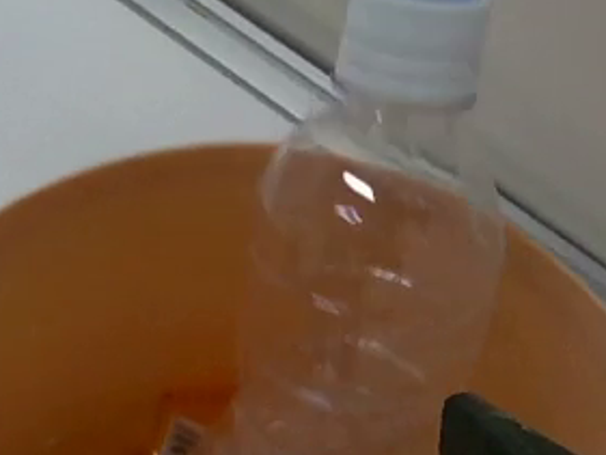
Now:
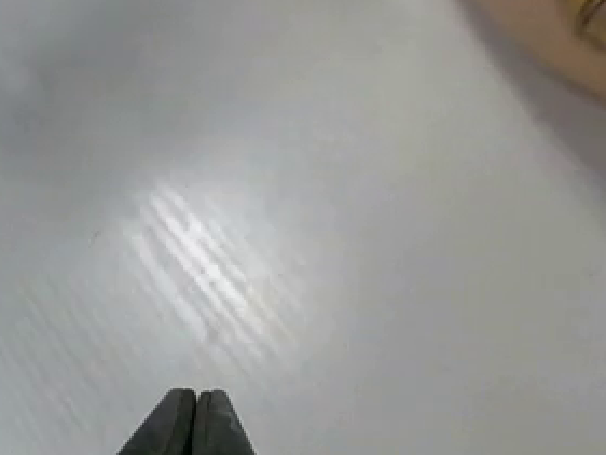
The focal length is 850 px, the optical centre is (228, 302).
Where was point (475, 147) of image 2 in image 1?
out of view
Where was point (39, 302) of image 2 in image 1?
out of view
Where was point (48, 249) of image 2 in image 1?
out of view
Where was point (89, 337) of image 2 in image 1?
out of view
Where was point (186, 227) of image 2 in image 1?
out of view
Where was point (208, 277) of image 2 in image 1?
out of view
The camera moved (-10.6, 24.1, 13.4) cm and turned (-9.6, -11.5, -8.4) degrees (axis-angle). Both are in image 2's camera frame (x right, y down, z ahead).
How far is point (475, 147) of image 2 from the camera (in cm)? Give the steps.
Match in image 1: out of view, so can't triangulate
Estimated depth ≈ 29.2 cm
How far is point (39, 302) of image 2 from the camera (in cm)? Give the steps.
Match in image 1: out of view, so can't triangulate
Estimated depth ≈ 29.9 cm
